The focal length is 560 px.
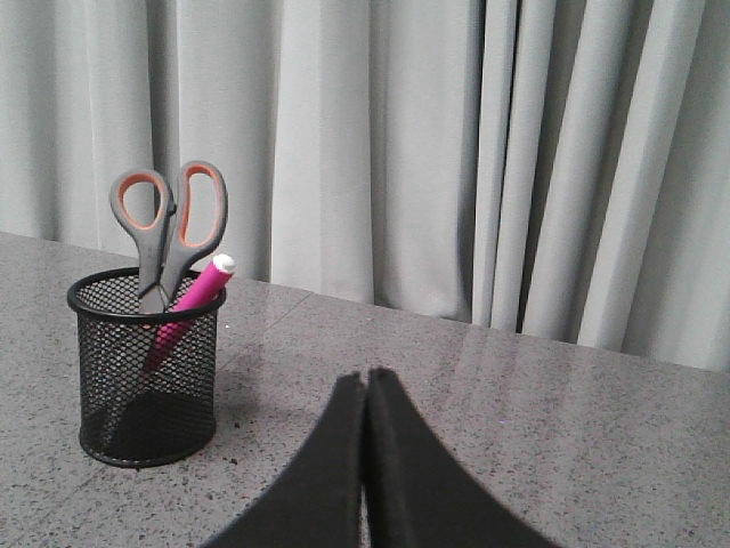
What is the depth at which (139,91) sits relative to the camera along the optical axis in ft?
2.16

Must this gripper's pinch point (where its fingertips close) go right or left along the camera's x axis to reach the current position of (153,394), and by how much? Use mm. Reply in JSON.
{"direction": "left", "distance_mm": 126}

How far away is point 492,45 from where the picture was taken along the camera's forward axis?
1.839ft

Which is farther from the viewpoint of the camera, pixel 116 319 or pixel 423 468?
pixel 116 319

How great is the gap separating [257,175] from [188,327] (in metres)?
0.37

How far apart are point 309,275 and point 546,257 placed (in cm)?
26.7

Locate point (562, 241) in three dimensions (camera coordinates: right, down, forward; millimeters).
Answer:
(206, -22, 595)

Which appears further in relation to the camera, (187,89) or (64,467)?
(187,89)

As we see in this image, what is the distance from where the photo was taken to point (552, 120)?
0.59 meters

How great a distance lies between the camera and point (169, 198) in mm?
389

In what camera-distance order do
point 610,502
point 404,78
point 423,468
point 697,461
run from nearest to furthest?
point 423,468, point 610,502, point 697,461, point 404,78

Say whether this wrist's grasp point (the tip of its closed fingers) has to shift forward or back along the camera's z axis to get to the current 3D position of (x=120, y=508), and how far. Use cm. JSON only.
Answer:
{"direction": "forward", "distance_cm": 18.0}

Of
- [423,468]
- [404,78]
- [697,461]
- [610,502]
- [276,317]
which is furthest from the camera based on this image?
[404,78]

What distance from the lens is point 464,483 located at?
0.07m

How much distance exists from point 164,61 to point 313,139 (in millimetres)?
218

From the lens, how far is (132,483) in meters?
0.32

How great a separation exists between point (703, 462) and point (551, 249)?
0.26 metres

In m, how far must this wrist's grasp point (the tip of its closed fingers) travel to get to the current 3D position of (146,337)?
0.23

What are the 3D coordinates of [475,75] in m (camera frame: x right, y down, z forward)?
(0.110, -0.194, 0.583)

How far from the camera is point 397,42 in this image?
606 millimetres

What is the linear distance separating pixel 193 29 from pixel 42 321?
33.6cm

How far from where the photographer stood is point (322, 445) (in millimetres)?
83

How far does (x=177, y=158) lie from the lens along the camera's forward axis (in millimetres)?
696

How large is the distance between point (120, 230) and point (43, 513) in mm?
470

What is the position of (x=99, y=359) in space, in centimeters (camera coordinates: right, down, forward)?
(-15.4, 5.5, 32.3)

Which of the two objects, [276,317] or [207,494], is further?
[276,317]

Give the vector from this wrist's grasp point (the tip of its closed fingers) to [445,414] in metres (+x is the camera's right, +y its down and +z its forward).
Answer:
(0.057, 0.085, 0.310)
